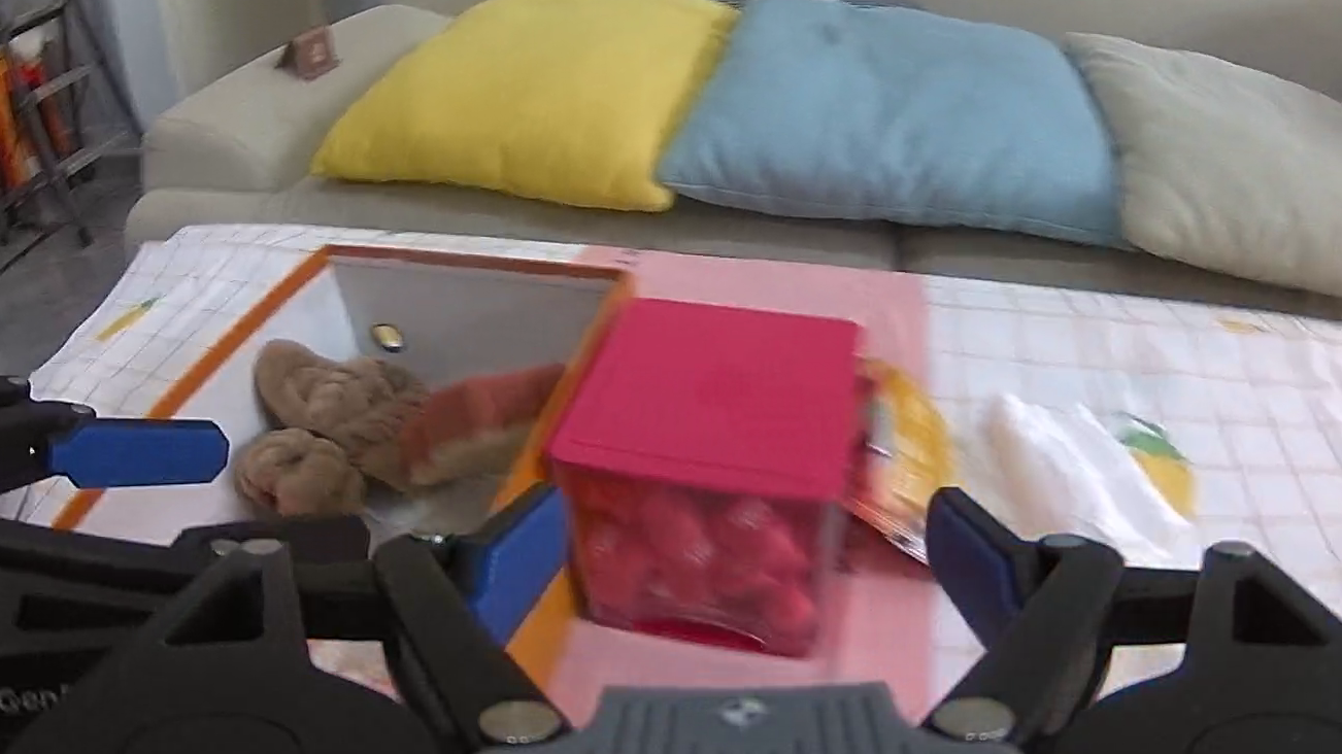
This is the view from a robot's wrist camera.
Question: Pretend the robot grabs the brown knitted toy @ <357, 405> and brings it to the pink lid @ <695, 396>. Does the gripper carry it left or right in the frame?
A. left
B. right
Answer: B

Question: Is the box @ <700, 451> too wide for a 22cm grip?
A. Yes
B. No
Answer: B

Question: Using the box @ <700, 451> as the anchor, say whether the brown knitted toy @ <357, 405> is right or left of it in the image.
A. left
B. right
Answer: A

